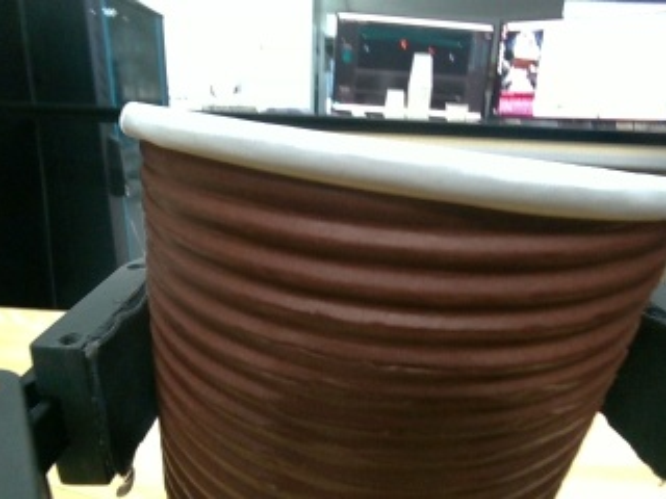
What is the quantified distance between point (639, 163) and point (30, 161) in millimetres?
1753

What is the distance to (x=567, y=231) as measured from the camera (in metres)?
0.047

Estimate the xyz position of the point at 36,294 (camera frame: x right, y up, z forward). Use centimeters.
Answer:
(-87.6, -13.2, 132.6)

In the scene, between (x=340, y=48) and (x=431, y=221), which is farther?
(x=340, y=48)

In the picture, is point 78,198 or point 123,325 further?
point 78,198

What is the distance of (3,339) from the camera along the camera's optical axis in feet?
1.172

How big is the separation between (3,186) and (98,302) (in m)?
1.444

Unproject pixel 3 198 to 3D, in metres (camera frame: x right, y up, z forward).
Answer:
(-0.907, 0.141, 1.231)

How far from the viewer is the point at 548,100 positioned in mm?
1690

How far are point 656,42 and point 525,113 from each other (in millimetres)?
457

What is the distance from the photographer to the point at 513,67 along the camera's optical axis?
5.592 ft

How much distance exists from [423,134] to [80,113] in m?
0.850

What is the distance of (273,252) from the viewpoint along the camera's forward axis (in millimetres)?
49

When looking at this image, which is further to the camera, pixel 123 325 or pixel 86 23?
pixel 86 23

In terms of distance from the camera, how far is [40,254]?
129.0cm

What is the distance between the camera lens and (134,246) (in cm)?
159.9

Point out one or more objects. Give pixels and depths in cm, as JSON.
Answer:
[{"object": "cup", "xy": [402, 344], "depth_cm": 4.9}]

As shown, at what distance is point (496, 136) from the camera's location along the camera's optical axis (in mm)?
1049
